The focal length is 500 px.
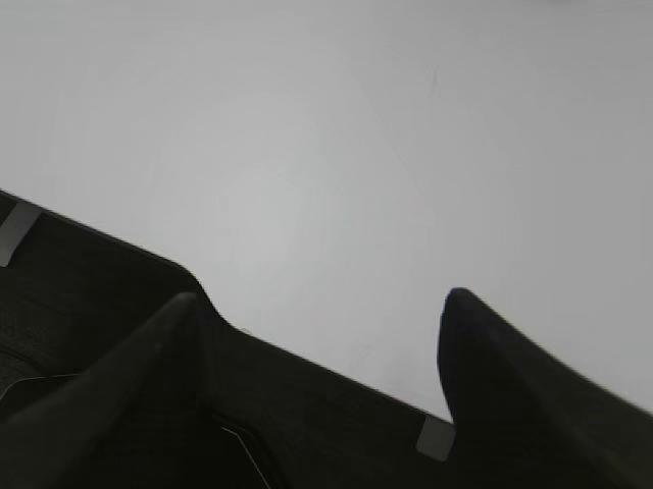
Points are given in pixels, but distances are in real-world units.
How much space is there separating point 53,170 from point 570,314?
358 mm

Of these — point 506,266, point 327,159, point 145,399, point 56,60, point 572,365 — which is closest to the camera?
point 145,399

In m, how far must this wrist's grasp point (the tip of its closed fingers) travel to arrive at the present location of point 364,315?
0.195

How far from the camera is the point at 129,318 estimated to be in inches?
39.51

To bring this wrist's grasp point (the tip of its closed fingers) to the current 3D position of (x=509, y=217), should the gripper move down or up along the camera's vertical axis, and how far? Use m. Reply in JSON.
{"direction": "up", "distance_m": 0.031}

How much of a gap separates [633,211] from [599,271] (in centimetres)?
5.2

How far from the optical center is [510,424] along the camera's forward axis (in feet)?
0.271

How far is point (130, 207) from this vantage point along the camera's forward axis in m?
0.343

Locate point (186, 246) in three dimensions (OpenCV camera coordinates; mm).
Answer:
(-94, 13, 331)

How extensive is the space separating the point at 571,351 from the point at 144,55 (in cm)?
36.8

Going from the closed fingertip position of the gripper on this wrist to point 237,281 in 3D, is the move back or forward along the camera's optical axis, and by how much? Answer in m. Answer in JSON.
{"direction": "forward", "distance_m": 0.200}

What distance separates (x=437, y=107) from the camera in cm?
37.2

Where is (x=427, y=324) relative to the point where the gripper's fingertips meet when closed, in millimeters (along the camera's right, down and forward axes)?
(62, 36, 188)

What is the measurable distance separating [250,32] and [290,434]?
780 mm

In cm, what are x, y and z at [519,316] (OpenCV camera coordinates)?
(11.8, 5.6, 31.1)

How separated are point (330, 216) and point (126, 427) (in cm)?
26.6

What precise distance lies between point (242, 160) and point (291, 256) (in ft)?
0.266

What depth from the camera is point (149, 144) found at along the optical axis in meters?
0.362

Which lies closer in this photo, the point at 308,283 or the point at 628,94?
the point at 308,283

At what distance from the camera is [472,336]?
0.098m

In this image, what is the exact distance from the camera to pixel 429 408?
0.291m

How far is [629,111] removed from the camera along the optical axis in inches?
14.54

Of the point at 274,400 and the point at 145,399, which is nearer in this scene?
the point at 145,399

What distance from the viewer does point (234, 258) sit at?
1.074ft

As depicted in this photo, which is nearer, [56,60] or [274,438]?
[56,60]

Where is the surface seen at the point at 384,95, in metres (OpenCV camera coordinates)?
(0.042, -0.098, 0.377)

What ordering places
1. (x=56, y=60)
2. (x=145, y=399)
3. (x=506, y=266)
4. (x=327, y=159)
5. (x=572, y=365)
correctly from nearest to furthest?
(x=145, y=399) → (x=572, y=365) → (x=506, y=266) → (x=327, y=159) → (x=56, y=60)
